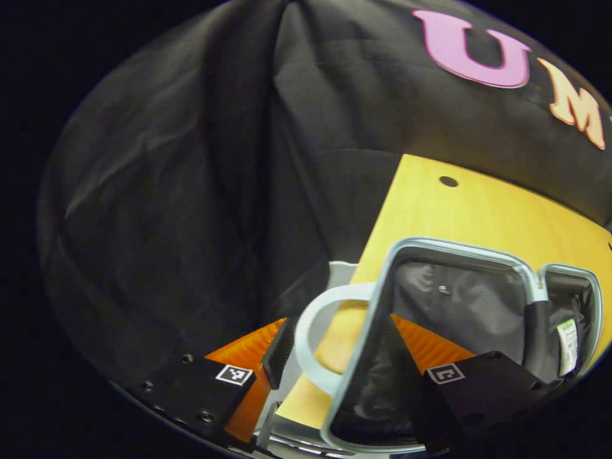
**Question:** the depth at pixel x=379, y=194? Answer in meters.
**Answer:** The depth is 0.696 m.

**Question:** How far away does pixel x=495, y=162 sit from the point where this was shot? Answer in meters.
**Answer:** Pixel x=495, y=162 sits about 0.394 m away.

**Question:** camera to pixel x=485, y=259 distance pls
Answer in meters.
**Answer:** Approximately 0.190 m.

**Question:** What is the direct line distance between pixel x=441, y=268 and pixel x=258, y=294? Answer in meters.
**Answer:** Roughly 0.565 m.

**Question:** What's the depth to pixel x=258, y=294? Answer in meters.
**Answer:** Estimated at 0.638 m.

**Question:** Figure out whether pixel x=340, y=170 or pixel x=441, y=268 is nearer the camera.
**Answer:** Closer: pixel x=441, y=268

**Question:** How far is pixel x=485, y=259 to pixel x=403, y=277? Answer in meters.
**Answer:** Best guess: 0.119 m.

